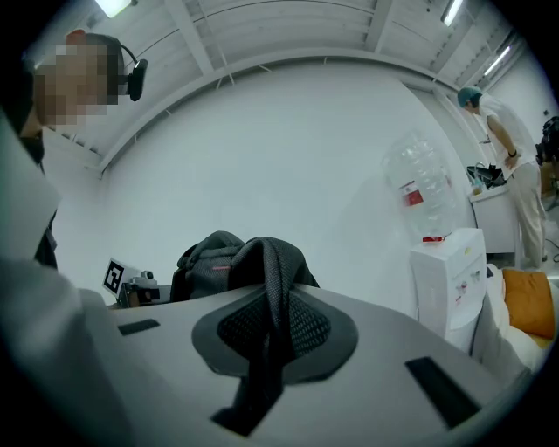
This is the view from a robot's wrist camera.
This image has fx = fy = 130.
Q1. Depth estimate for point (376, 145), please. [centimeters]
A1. 70.1 centimeters.

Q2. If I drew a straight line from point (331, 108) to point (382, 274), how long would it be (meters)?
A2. 1.159 meters.

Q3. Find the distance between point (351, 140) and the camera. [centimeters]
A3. 72.0 centimeters.

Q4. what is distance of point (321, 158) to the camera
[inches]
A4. 28.4 inches.

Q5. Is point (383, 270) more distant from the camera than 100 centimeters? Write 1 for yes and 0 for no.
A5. 0

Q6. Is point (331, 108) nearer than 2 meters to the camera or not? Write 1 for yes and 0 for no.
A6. 1

